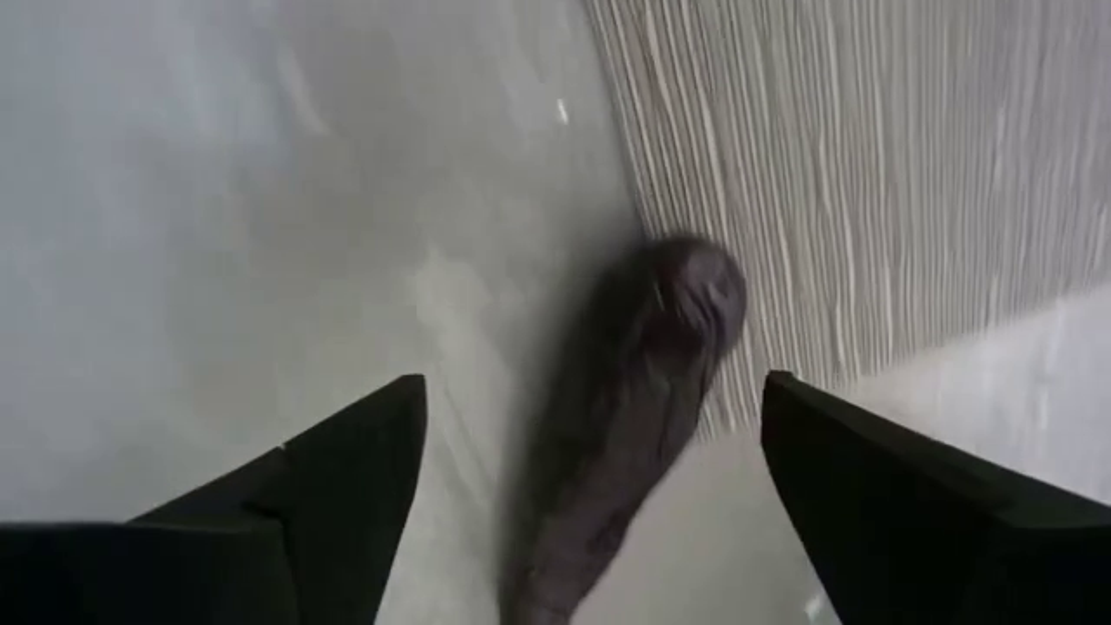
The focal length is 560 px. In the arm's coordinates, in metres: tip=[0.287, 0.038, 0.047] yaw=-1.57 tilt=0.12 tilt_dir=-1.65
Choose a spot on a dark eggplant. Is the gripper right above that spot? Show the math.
Dark eggplant: at (634, 408)
Spot straight below the gripper: (566, 309)
Gap right in the picture ≈ 0.014 m
Gap up in the picture ≈ -0.017 m
Picture right, in the arm's axes = (cos(yaw), sin(yaw)) = (cos(-1.57), sin(-1.57)) = (0.001, -1.000)
Picture up, in the arm's axes = (-sin(yaw), cos(yaw)) = (1.000, 0.001)
Move = gap right × picture right + gap up × picture up = 0.014 × (0.001, -1.000) + (-0.017) × (1.000, 0.001) = (-0.017, -0.014) m
Target = tip + move = (0.287, 0.038) + (-0.017, -0.014) = (0.270, 0.024) m
Length of the move = √((-0.017)² + (-0.014)²) = 0.022 m
Lined up (within 0.02 m)? 0.022 ≥ 0.02, so no
